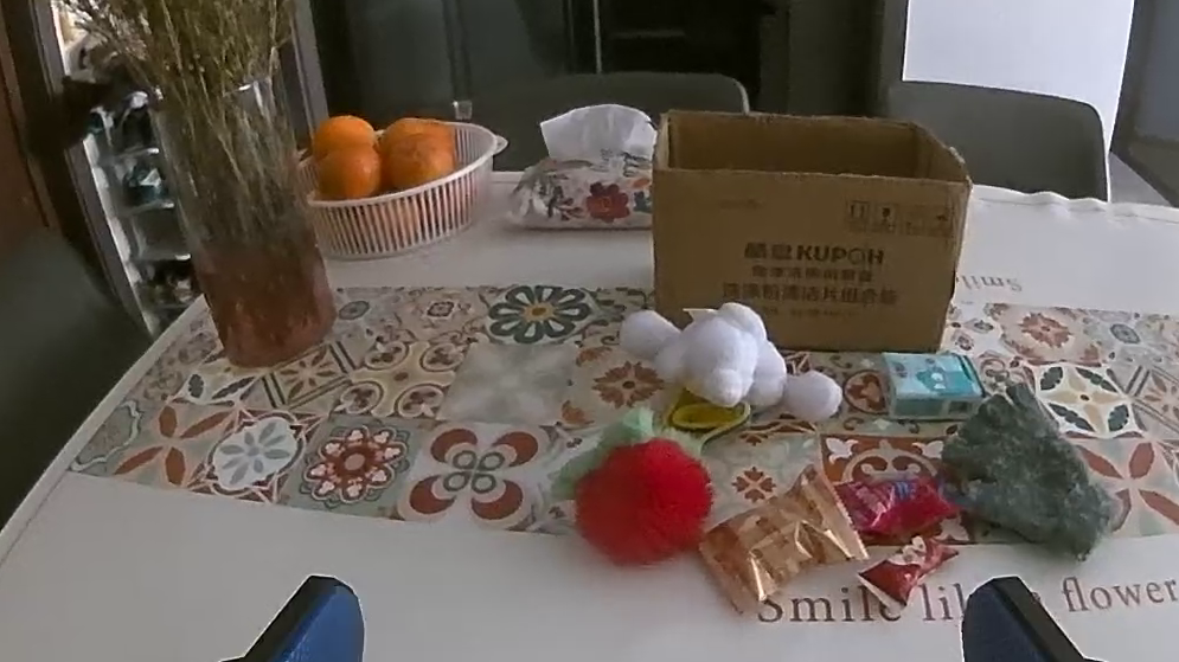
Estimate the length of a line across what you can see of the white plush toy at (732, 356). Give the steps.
Physical size ≈ 15.5 cm
Edges: (641, 311), (838, 409)
Size in pixels = √((838 - 641)² + (409 - 311)²) = 220 px
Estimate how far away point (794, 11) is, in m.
1.67
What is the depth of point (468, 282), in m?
0.68
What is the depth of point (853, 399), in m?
0.53
